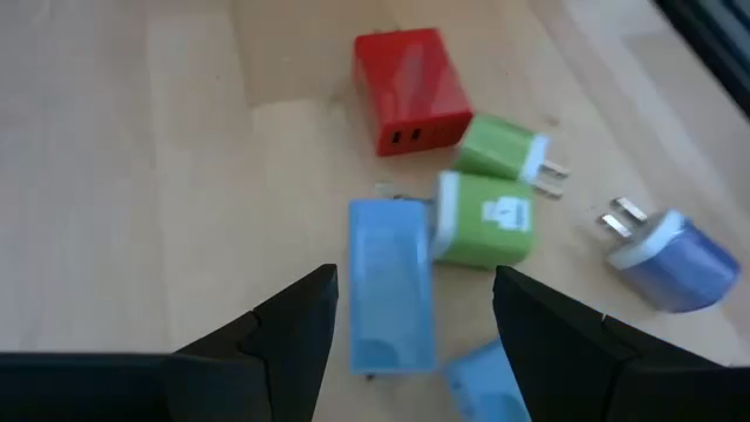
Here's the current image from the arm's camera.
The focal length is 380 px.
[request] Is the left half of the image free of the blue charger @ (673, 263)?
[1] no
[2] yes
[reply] 2
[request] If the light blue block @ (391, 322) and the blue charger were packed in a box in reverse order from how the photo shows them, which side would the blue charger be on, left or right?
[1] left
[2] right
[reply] 1
